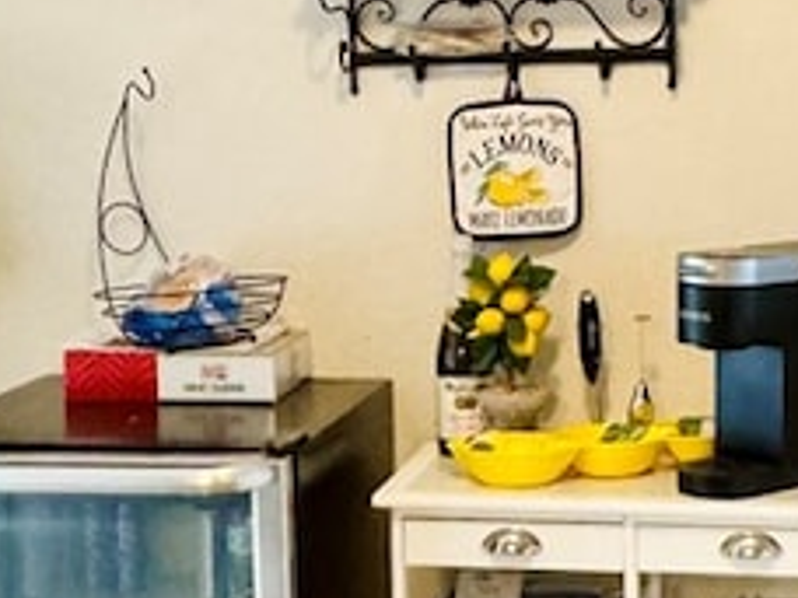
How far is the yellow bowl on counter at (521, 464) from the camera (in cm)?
266.6
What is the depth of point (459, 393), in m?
2.811
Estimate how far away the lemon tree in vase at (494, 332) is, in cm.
281.8
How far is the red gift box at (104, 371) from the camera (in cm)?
288.7
